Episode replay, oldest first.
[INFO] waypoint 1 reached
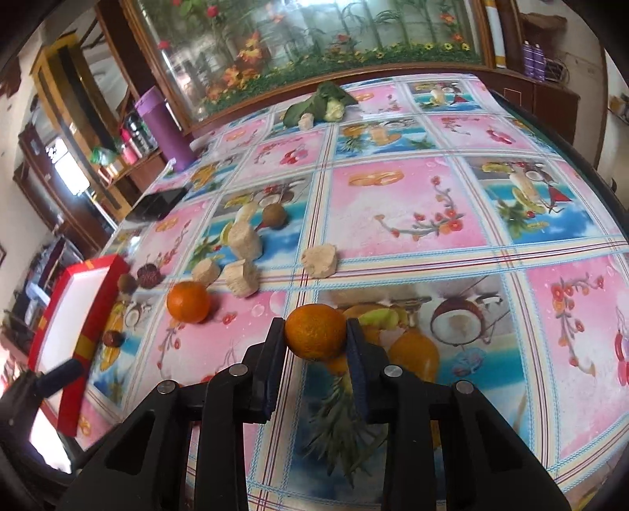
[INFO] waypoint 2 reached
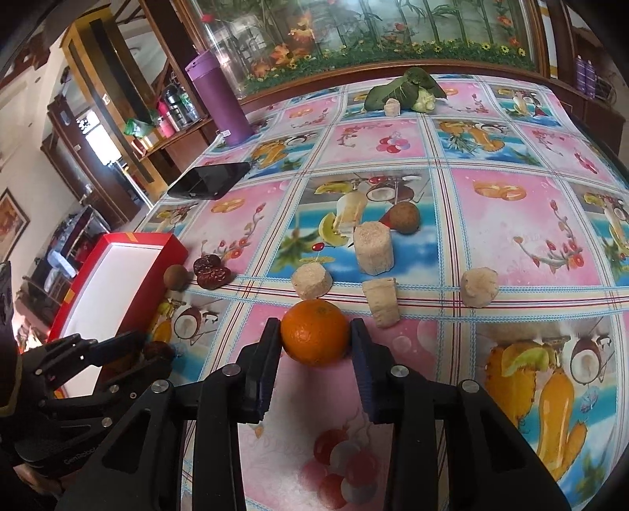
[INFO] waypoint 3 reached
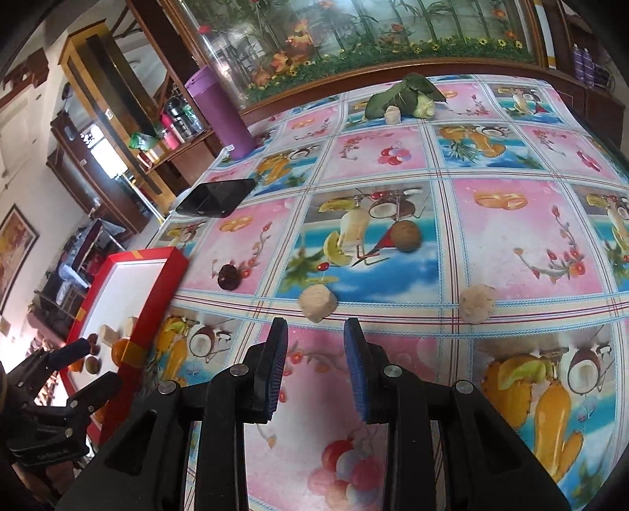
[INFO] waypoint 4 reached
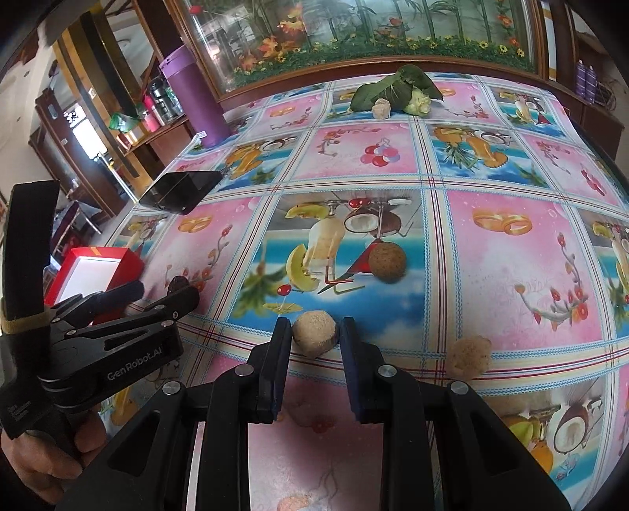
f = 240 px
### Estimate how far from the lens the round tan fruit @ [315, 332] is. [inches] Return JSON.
{"estimate_in": 4.6}

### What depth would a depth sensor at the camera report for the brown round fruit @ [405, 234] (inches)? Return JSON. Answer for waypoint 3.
{"estimate_in": 6.1}

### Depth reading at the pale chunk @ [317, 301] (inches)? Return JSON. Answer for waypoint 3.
{"estimate_in": 6.1}

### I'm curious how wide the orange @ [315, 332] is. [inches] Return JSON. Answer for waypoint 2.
{"estimate_in": 1.3}

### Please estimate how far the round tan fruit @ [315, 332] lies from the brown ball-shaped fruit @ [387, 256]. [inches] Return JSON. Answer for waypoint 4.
{"estimate_in": 2.2}

